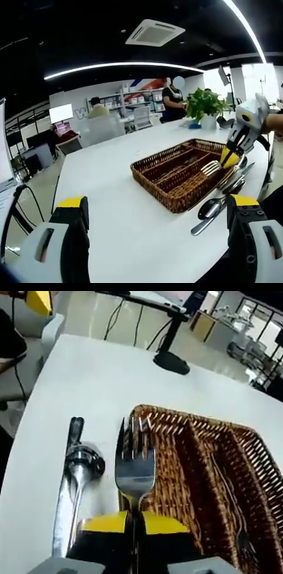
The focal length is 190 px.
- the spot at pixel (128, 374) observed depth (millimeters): 390
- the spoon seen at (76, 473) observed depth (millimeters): 198
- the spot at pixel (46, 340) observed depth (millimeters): 573
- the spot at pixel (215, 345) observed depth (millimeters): 4276
